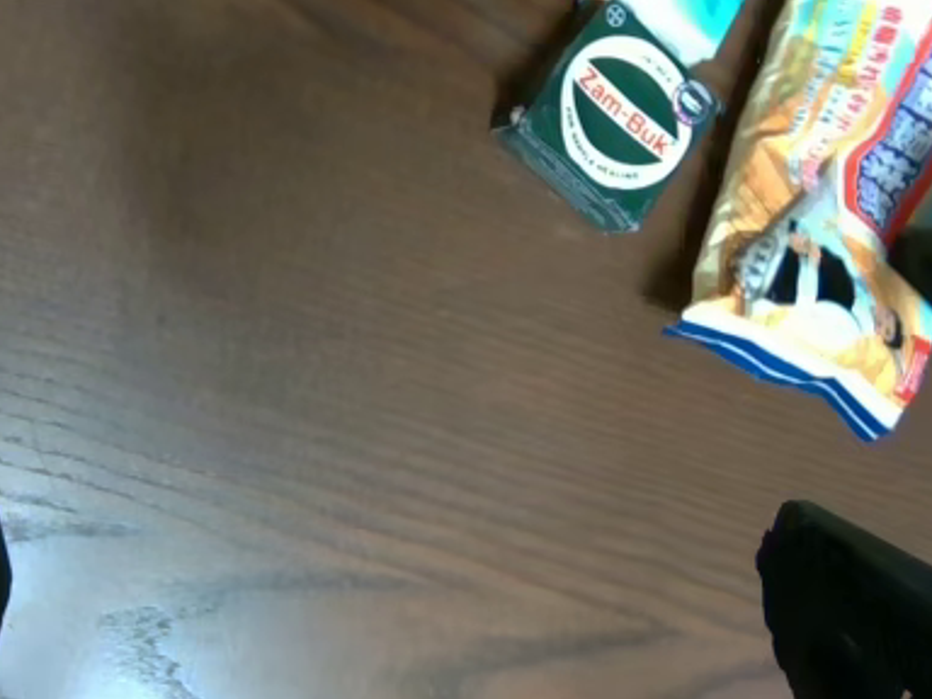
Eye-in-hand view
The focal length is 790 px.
In this image, the dark green square box at 605,129 sits on the gripper's right.
The separation between the fingertips and the packet at 882,110 measures 29.9 cm.
